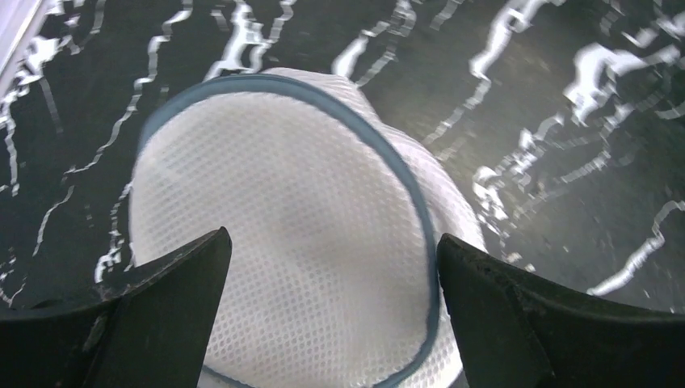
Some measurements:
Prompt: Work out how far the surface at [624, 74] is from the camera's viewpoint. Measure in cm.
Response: Roughly 18 cm from the viewpoint.

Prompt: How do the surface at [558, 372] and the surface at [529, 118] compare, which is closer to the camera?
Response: That's the surface at [558, 372].

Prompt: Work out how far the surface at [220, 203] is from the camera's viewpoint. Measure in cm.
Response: 17 cm or so.

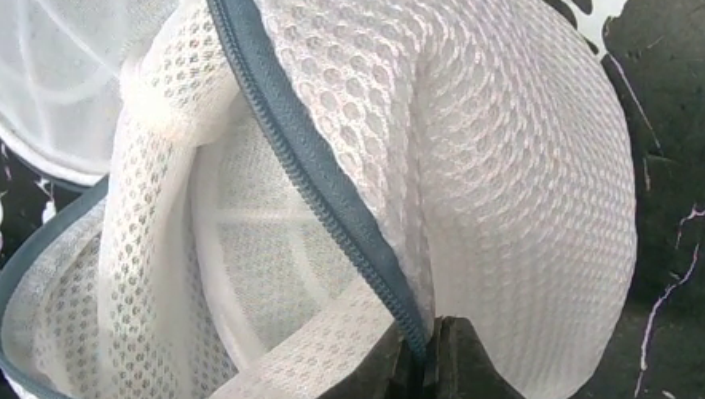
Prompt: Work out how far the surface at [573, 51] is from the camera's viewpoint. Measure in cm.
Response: Roughly 17 cm from the viewpoint.

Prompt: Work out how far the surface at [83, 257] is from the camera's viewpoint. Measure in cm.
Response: 19 cm or so.

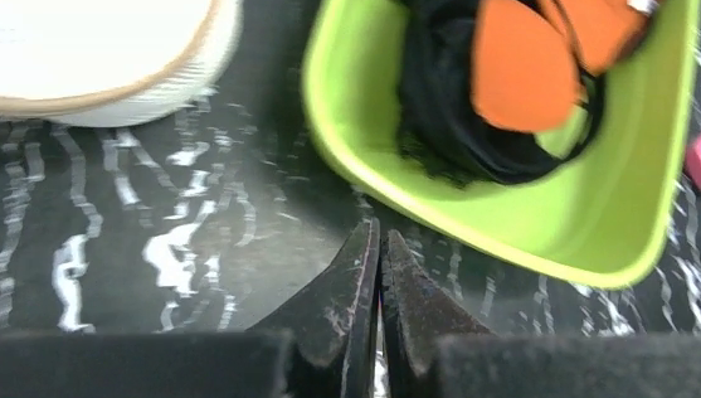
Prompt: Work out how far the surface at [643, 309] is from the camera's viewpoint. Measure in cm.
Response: Roughly 45 cm from the viewpoint.

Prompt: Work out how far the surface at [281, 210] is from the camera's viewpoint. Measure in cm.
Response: 36 cm or so.

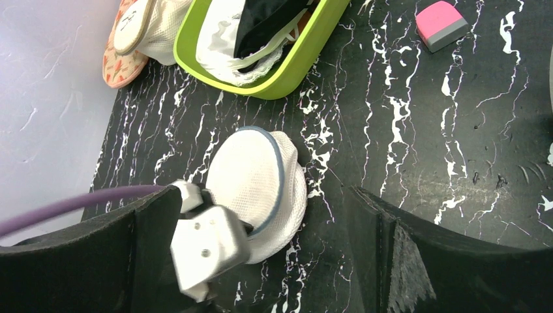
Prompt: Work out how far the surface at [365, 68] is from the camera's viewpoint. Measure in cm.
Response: Roughly 39 cm from the viewpoint.

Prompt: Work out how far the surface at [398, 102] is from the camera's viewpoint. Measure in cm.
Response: 36 cm or so.

